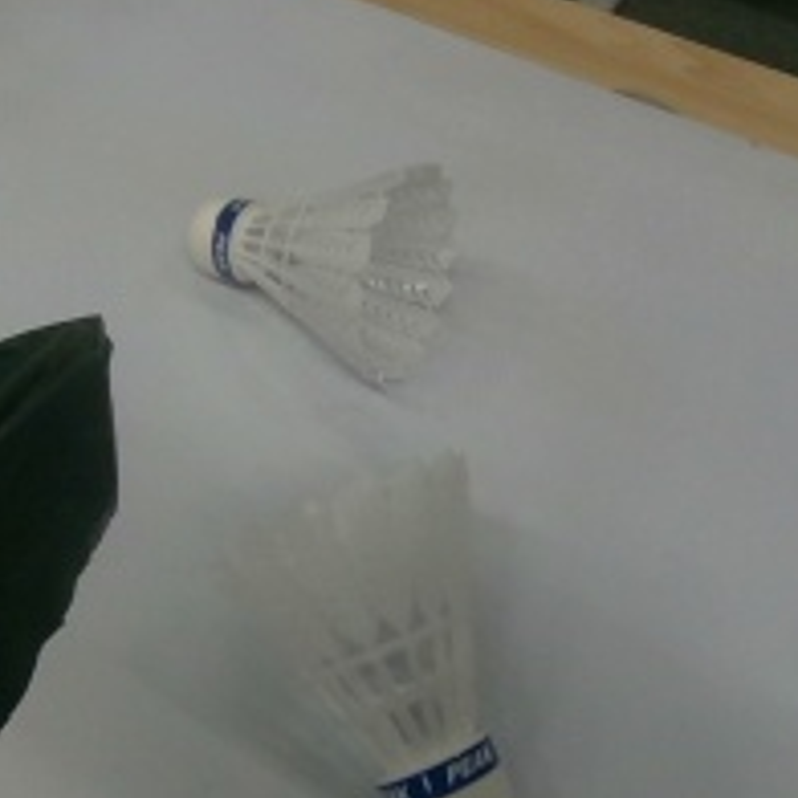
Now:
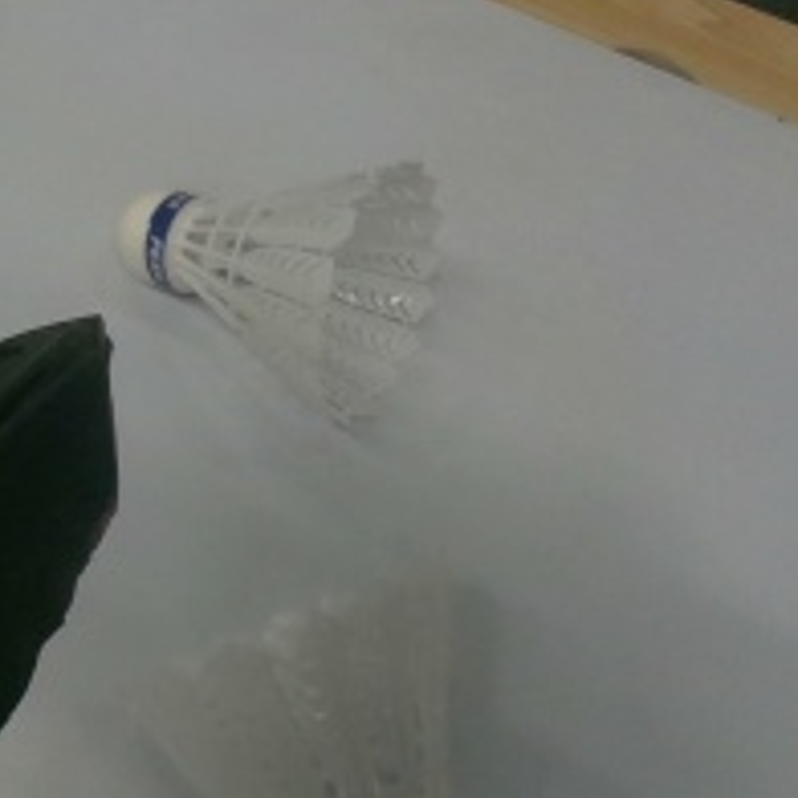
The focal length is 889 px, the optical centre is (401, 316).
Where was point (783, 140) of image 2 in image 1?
[757, 161]
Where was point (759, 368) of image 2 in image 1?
[736, 345]
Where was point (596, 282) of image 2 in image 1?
[593, 277]
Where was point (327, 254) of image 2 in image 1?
[364, 234]
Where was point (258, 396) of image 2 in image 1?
[306, 367]
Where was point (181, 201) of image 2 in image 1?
[241, 204]
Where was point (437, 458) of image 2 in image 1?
[458, 415]
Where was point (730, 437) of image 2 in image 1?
[712, 400]
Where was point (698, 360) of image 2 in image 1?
[682, 339]
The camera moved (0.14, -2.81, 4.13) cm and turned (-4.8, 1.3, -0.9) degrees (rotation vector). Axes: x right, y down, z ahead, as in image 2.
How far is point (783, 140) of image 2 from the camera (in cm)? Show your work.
Match in image 1: (757, 161)
Lens distortion: small
Without the rotation = (757, 161) rotated by (4.8, -1.3, 0.9) degrees = (743, 90)
Disparity in y = 90 − 140 = -50 px
Pixels from centre = 90 − 316 = -226 px
Depth = (focal length × move down − pixels from centre × move ahead) / disparity = (889 × (-2.81) − (-226) × 4.13) / (-50) = (-2498.09 − (-933.38)) / (-50) = -1564.71 / (-50) = 31.3 cm
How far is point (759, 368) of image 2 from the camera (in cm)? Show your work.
Match in image 1: (736, 345)
Lens distortion: small
Without the rotation = (736, 345) rotated by (4.8, -1.3, 0.9) degrees = (713, 276)
Disparity in y = 276 − 368 = -92 px
Pixels from centre = 276 − 316 = -40 px
Depth = (focal length × move down − pixels from centre × move ahead) / disparity = (889 × (-2.81) − (-40) × 4.13) / (-92) = (-2498.09 − (-165.2)) / (-92) = -2332.89 / (-92) = 25.4 cm
